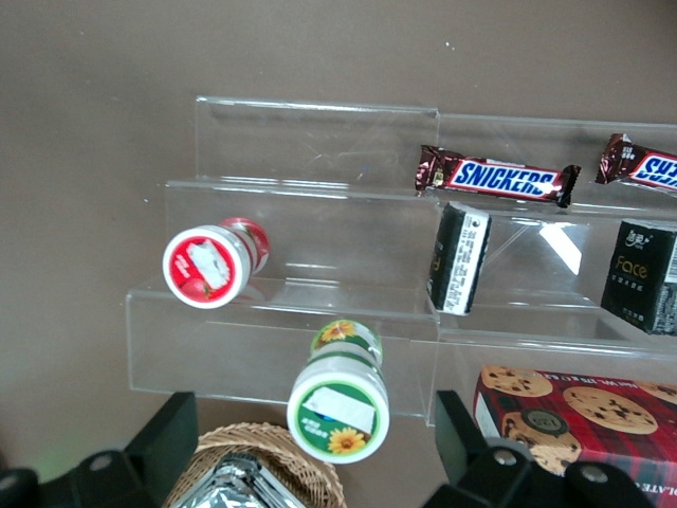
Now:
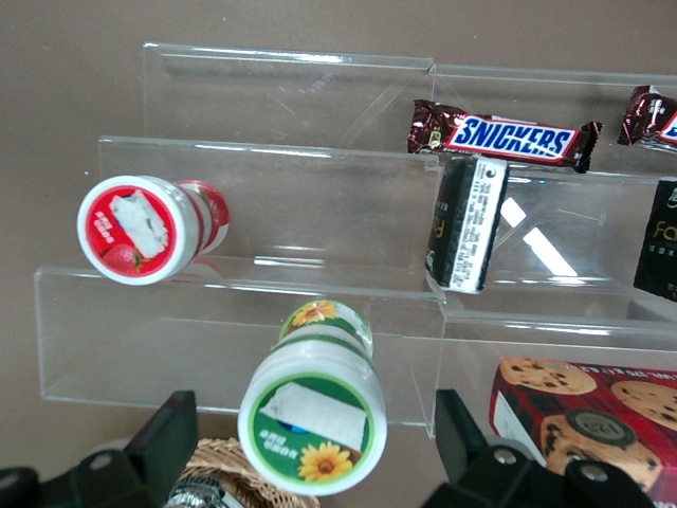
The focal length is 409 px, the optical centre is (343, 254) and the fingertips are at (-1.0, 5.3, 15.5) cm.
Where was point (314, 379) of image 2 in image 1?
[339, 385]
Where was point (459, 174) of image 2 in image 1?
[451, 223]
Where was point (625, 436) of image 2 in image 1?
[561, 428]
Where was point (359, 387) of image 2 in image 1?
[369, 391]
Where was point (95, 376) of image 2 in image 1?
[169, 373]
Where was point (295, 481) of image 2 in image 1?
[326, 452]
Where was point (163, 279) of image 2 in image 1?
[225, 304]
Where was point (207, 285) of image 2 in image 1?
[256, 306]
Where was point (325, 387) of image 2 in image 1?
[346, 391]
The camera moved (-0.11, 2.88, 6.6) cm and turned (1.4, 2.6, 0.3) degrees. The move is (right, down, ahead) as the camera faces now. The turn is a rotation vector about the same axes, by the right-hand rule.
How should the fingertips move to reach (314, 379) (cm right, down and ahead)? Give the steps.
In image 1: (339, 385)
Lens distortion: small
Corrected for the turn = (339, 385) rotated by (-1.4, -2.6, -0.3) degrees = (321, 396)
Disparity in y = 396 - 379 = 17 px
Pixels from centre = 396 - 254 = 142 px
Depth = (focal length * move down - pixels from centre * move ahead) / disparity = (409 * 2.88 - 142 * 6.6) / 17 = (1177.92 - 937.2) / 17 = 240.72 / 17 = 14.2 cm
Right of the camera = (x - centre x) * depth / focal length = (314 - 343) * 14.2 / 409 = -1.0 cm
Down from the camera = (y - centre y) * depth / focal length = (379 - 254) * 14.2 / 409 = 4.3 cm
Offset = (right, down, depth) - fingertips = (-1.0, 4.3, 14.2) - (-1.0, 5.3, 15.5) = (0.0, -1.0, -1.3) cm
Would the fingertips close on that exact spot? maybe
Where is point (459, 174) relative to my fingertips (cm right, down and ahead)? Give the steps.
In image 1: (451, 223)
Lens distortion: small
Corrected for the turn = (451, 223) rotated by (-1.4, -2.6, -0.3) degrees = (431, 233)
Disparity in y = 233 - 174 = 59 px
Pixels from centre = 233 - 254 = -21 px
Depth = (focal length * move down - pixels from centre * move ahead) / disparity = (409 * 2.88 - (-21) * 6.6) / 59 = (1177.92 - (-138.6)) / 59 = 1316.52 / 59 = 22.3 cm
Right of the camera = (x - centre x) * depth / focal length = (459 - 343) * 22.3 / 409 = 6.3 cm
Down from the camera = (y - centre y) * depth / focal length = (174 - 254) * 22.3 / 409 = -4.4 cm
Offset = (right, down, depth) - fingertips = (6.3, -4.4, 22.3) - (-1.0, 5.3, 15.5) = (7.3, -9.7, 6.8) cm
Would the fingertips close on that exact spot? no
